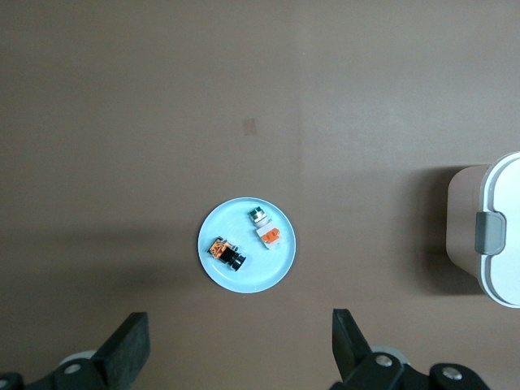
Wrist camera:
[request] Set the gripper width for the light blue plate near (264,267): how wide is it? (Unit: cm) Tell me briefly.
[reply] Roughly 18.5 centimeters.
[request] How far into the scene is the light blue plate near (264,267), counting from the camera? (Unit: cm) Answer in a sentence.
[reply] The depth is 61.2 centimeters.
